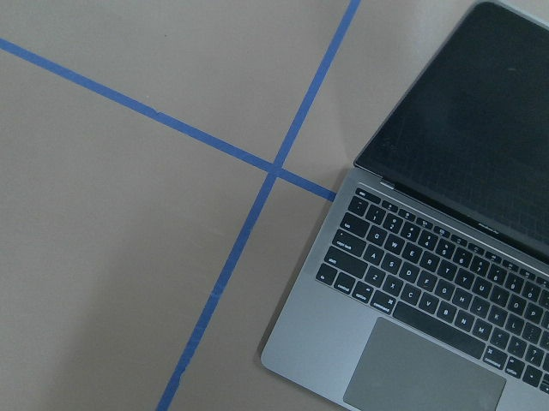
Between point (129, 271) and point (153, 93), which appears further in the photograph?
point (153, 93)

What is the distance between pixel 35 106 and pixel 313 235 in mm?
309

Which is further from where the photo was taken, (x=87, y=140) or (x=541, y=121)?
(x=87, y=140)

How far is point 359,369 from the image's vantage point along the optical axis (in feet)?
1.241

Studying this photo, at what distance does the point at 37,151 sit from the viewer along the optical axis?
394 mm

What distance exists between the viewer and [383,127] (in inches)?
13.41

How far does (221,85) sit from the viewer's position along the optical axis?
0.415m

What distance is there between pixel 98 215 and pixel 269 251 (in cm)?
17.1

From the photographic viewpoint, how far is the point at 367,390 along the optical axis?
376 millimetres

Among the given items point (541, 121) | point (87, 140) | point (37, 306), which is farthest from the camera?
point (87, 140)

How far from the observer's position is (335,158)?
1.353ft

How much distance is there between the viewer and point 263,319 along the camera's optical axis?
1.261ft

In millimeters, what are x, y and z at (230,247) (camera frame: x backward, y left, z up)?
(-392, 43, -40)

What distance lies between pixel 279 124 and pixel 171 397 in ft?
0.935

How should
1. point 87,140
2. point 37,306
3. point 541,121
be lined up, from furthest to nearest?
point 87,140 → point 37,306 → point 541,121

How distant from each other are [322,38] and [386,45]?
71 mm

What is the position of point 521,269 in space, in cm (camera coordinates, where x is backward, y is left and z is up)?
(-40.4, -25.2, -6.3)

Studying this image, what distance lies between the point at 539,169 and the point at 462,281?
0.447ft

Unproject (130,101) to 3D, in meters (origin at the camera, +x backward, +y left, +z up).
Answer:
(-0.407, 0.147, 0.108)

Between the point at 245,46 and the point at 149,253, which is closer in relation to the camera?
the point at 149,253

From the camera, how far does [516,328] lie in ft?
1.290

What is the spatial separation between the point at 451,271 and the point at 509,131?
6.35 inches

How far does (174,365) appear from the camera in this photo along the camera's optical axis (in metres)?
0.373
